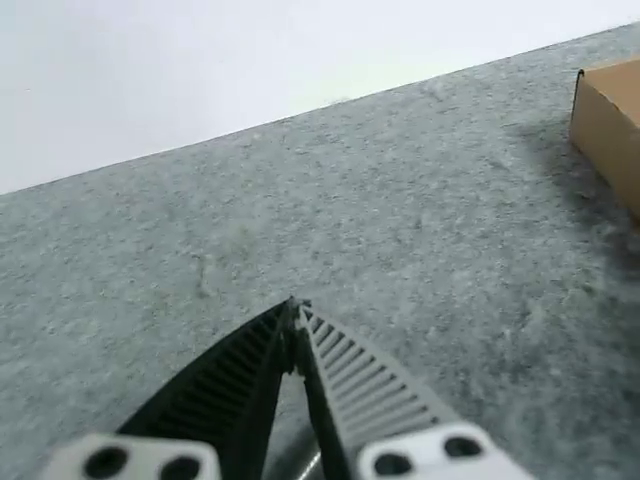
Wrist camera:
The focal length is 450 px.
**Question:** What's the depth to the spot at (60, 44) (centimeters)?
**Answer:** about 38.7 cm

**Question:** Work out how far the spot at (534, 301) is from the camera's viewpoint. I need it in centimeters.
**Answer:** about 22.7 cm

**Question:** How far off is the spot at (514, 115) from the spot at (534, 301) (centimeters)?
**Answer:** about 18.7 cm

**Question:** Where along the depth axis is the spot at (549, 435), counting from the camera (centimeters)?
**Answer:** about 18.0 cm

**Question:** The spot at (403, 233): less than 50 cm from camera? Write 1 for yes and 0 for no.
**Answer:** 1

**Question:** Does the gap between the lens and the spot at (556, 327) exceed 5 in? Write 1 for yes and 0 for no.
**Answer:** 1

